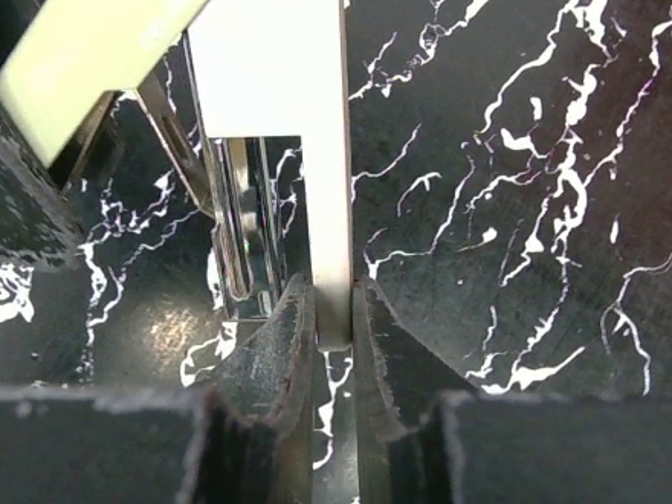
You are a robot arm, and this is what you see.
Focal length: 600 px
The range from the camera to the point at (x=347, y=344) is 13.8 cm.
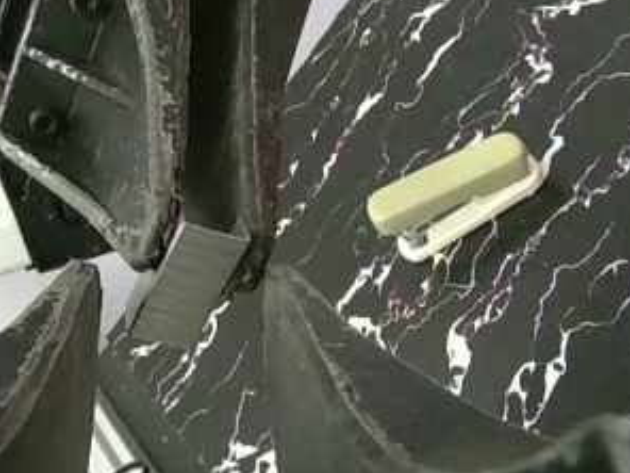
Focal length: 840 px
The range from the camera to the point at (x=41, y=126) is 18.3 cm.
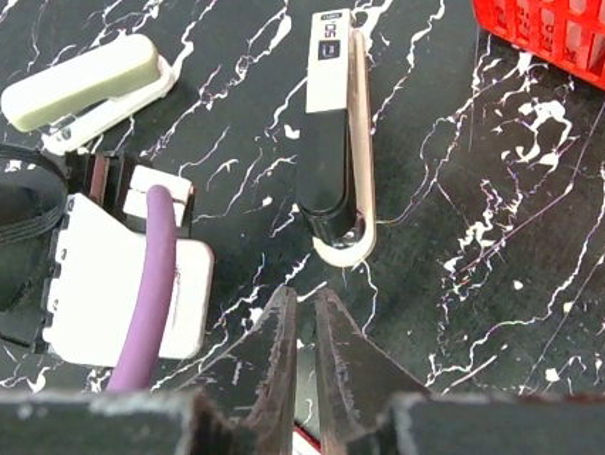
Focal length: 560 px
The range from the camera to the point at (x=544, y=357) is 28.3 cm.
